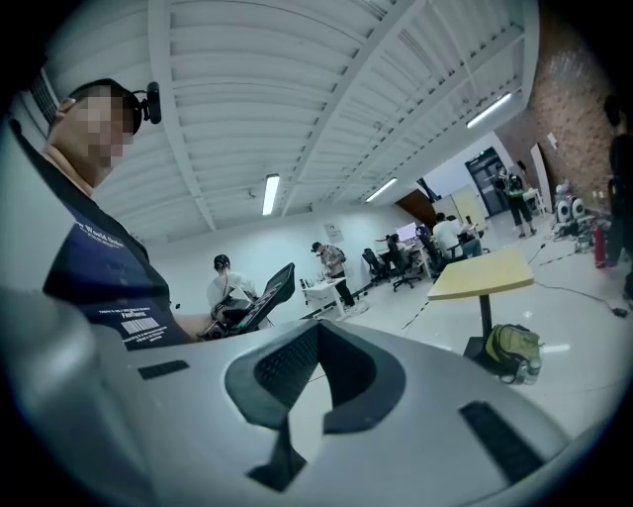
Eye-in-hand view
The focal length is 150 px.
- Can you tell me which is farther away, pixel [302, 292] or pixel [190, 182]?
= pixel [302, 292]
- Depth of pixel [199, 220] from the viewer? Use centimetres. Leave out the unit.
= 258
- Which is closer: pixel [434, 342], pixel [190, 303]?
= pixel [434, 342]
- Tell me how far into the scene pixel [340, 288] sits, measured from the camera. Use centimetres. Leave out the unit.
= 314
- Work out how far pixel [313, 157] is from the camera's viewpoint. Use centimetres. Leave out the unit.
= 212
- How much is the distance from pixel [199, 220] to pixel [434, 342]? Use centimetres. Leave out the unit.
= 416
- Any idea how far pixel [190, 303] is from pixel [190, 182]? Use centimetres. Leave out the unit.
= 247
